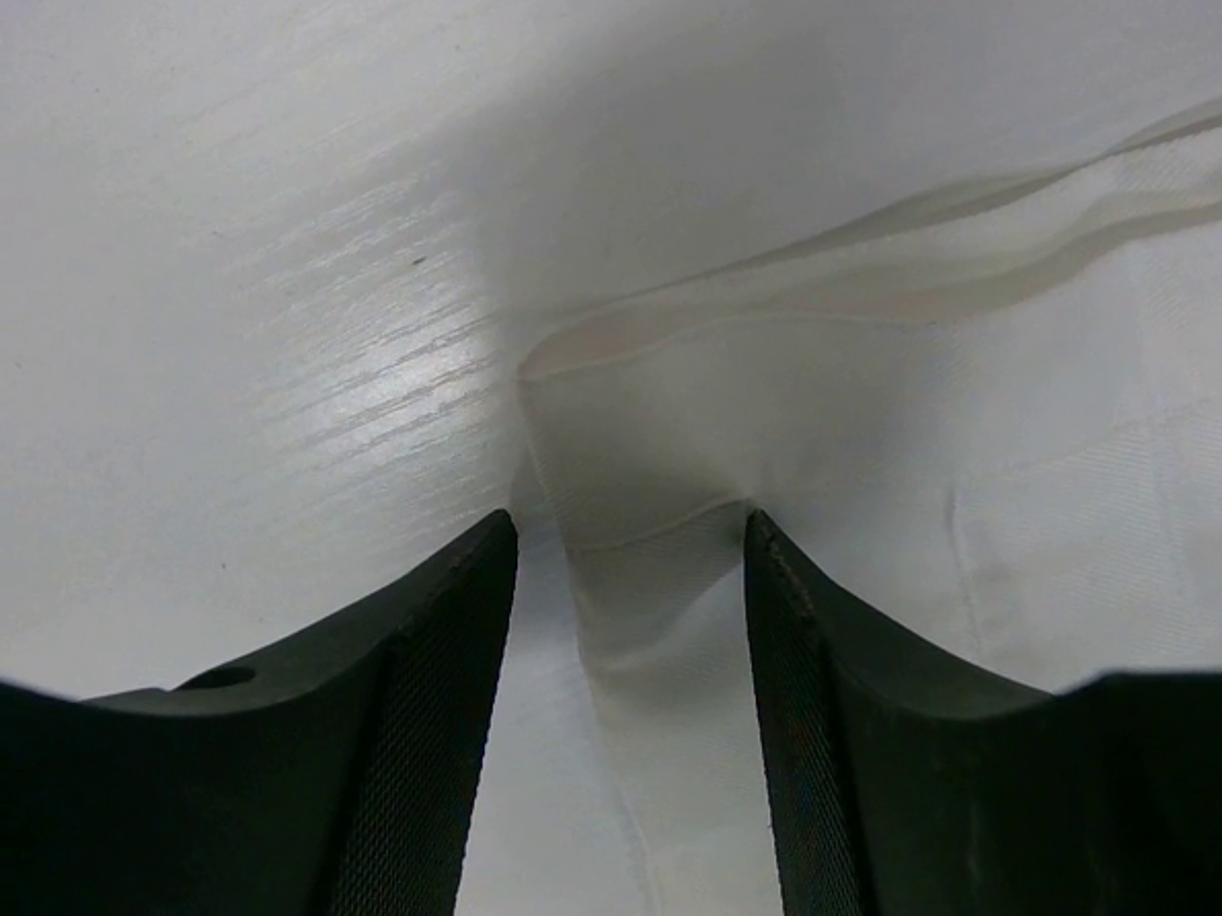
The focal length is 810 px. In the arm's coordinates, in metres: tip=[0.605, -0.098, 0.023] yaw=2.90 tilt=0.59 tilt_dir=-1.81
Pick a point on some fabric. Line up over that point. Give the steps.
Fabric: pixel (1023, 411)
Spot straight below the gripper: (624, 518)
Error right in the picture ~ 0.072 m
Error up in the picture ~ 0.022 m
Picture right, in the arm's axes = (cos(yaw), sin(yaw)) = (cos(2.90), sin(2.90)) = (-0.971, 0.239)
Picture up, in the arm's axes = (-sin(yaw), cos(yaw)) = (-0.239, -0.971)
Move = error right * picture right + error up * picture up = 0.072 * (-0.971, 0.239) + 0.022 * (-0.239, -0.971) = (-0.075, -0.004) m
New position = tip + move = (0.605, -0.098) + (-0.075, -0.004) = (0.530, -0.102) m
Distance to move = sqrt((-0.075)**2 + (-0.004)**2) = 0.075 m
Lined up before the move (within 0.02 m)? 0.075 >= 0.02, so no
